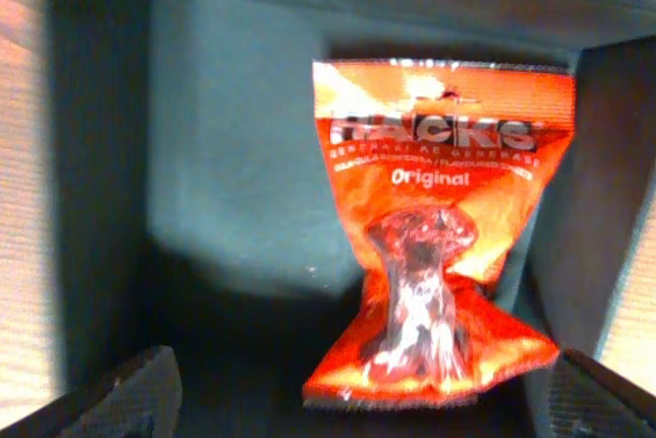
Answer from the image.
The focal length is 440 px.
Q1. For alignment with the red snack bag at pixel (446, 133), how should the TCP move sideways and vertically in the tool frame?
Options: 3.5 centimetres right, then 2.3 centimetres down | 3.5 centimetres left, then 2.3 centimetres down | 3.5 centimetres right, then 2.3 centimetres up | 3.5 centimetres left, then 2.3 centimetres up
A1. 3.5 centimetres right, then 2.3 centimetres up

